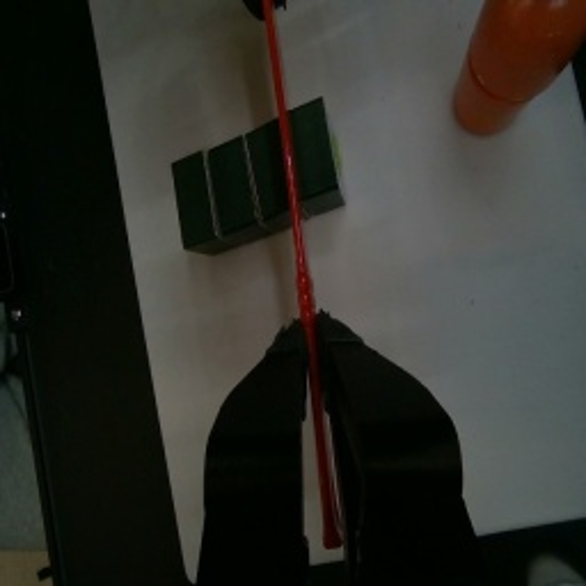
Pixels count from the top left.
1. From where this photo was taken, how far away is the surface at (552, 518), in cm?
18.0 cm
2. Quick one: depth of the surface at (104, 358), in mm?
245 mm
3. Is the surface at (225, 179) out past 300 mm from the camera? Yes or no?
No
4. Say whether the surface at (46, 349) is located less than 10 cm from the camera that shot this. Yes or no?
No
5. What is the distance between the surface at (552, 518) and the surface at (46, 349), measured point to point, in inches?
12.8 in
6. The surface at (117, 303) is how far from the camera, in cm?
24.3 cm
